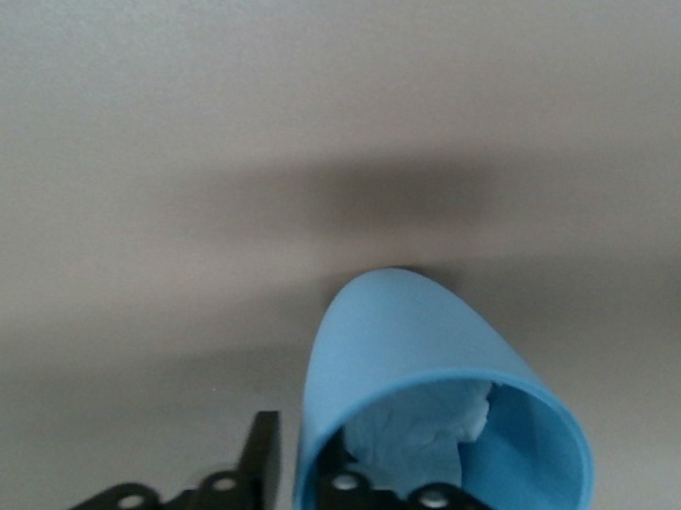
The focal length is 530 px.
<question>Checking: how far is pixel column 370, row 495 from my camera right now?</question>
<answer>It's about 11.6 cm away.</answer>
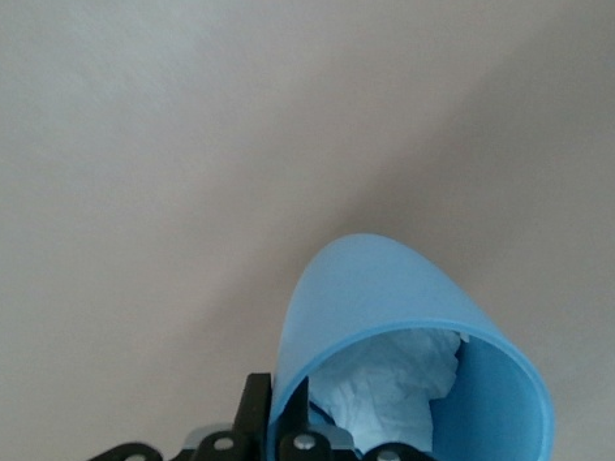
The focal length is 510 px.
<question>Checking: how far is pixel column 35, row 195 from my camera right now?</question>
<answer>It's about 28.4 cm away.</answer>
